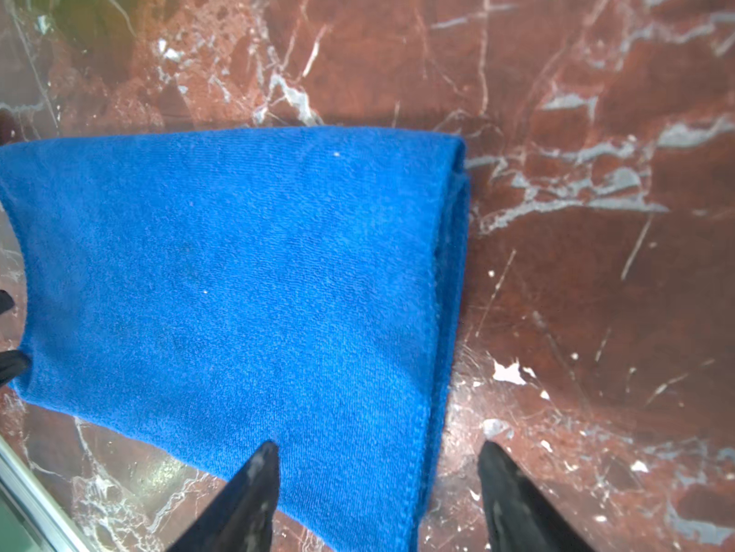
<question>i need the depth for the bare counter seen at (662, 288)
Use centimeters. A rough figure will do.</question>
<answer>Roughly 10cm.</answer>
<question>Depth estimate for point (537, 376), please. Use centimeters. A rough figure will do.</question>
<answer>Somewhere near 12cm.</answer>
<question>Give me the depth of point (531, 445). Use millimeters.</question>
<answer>Around 121mm.</answer>
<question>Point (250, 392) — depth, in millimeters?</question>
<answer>159mm from the camera.</answer>
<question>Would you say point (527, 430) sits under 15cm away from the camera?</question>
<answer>yes</answer>
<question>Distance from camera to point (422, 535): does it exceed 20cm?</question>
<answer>no</answer>
